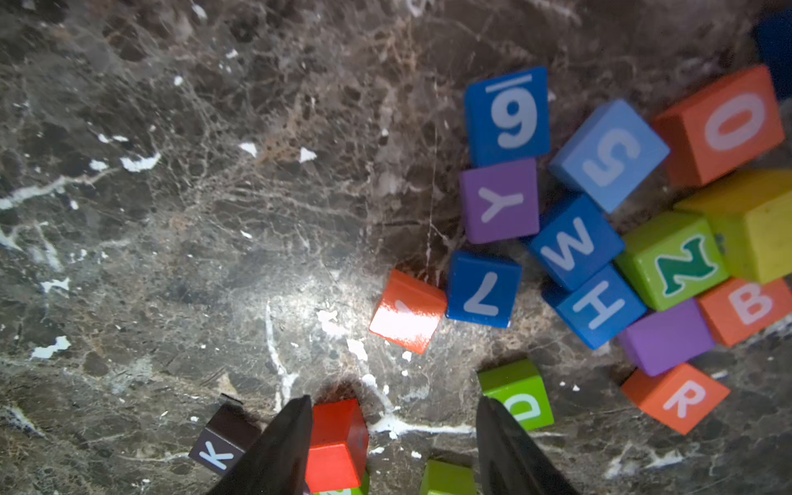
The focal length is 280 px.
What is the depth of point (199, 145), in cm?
13.8
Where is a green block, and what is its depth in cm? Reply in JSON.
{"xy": [669, 263], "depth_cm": 11.8}
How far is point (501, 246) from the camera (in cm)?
14.1
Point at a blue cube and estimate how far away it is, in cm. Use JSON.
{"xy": [507, 110], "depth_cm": 11.2}
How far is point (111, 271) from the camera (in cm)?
15.8
